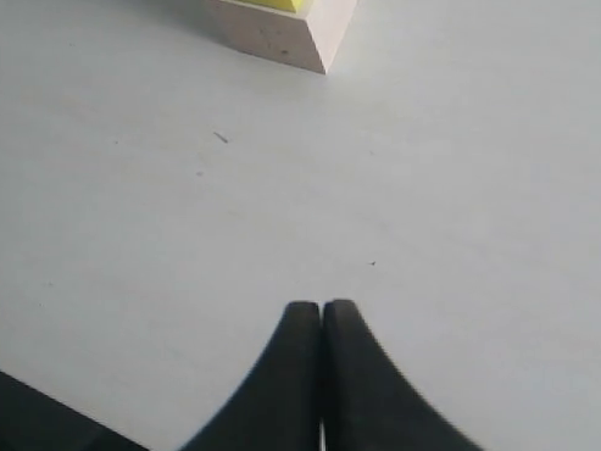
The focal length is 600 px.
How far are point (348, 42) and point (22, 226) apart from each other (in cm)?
28.9

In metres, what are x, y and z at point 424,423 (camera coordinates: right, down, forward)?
(0.015, 0.024, 0.077)

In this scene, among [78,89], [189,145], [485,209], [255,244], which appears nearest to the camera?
[485,209]

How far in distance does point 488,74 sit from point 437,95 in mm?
38

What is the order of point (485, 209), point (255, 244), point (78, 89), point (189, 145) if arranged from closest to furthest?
point (485, 209)
point (255, 244)
point (189, 145)
point (78, 89)

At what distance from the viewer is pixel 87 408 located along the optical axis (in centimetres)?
43.3

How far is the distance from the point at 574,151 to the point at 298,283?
20.3 centimetres

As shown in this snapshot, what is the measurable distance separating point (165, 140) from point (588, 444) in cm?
34.8

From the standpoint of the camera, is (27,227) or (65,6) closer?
(27,227)

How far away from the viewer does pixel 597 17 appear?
1.325 feet

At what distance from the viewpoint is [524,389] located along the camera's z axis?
369mm

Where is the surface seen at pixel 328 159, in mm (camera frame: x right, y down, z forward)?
(20, -48, 429)

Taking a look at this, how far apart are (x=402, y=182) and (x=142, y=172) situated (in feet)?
0.654

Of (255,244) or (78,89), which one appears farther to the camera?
(78,89)

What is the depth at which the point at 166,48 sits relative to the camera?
483 mm

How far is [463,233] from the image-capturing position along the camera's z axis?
1.299 feet

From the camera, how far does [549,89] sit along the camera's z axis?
0.402 m

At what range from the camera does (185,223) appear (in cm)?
44.5

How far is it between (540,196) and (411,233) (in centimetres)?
8.6

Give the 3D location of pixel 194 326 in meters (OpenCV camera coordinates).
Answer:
(-0.074, 0.069, 0.427)

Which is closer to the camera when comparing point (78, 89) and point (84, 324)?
point (84, 324)

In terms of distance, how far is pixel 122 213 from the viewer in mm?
459

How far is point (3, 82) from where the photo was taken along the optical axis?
51.3 cm
